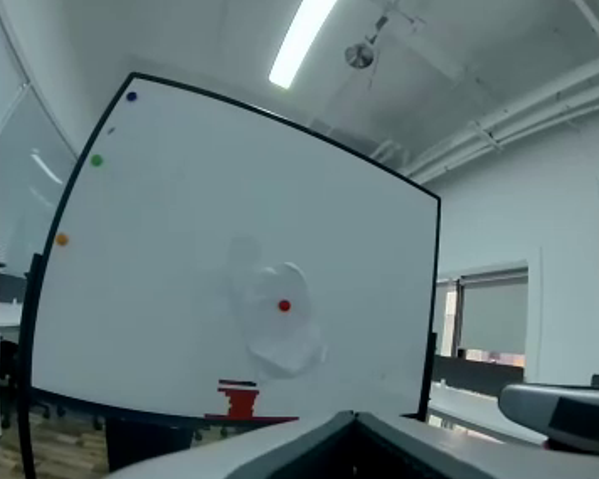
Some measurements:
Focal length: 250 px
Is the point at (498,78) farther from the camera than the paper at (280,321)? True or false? True
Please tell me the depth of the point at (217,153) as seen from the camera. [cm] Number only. 71.6
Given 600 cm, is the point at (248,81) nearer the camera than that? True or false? True
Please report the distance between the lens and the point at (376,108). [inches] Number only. 107.1
